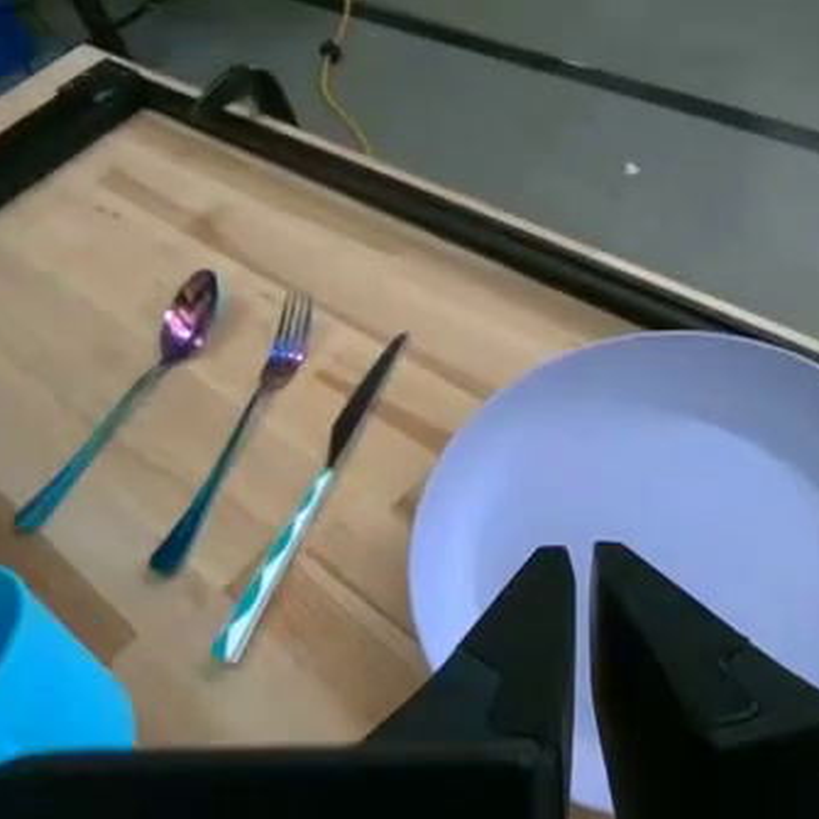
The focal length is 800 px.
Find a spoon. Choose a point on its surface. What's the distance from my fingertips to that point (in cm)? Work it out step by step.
Where the fingertips would meet: at (575, 576), depth ≈ 10.9 cm
Spoon: at (194, 306), depth ≈ 53.6 cm
Forward = object depth - fingertip depth = 53.6 - 10.9 = 42.7 cm
Right of the fingertips ≈ -21.7 cm
Down from the fingertips ≈ -11.0 cm
Total distance = √(forward² + right² + down²) = √(42.7² + (-21.7)² + (-11.0)²) = 49.1 cm
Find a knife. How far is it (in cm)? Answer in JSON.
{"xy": [248, 612], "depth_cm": 40.8}
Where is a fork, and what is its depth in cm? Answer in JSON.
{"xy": [292, 341], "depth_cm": 52.3}
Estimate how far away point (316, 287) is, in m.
0.56
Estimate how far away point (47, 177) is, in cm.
70.7
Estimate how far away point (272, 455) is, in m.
0.48
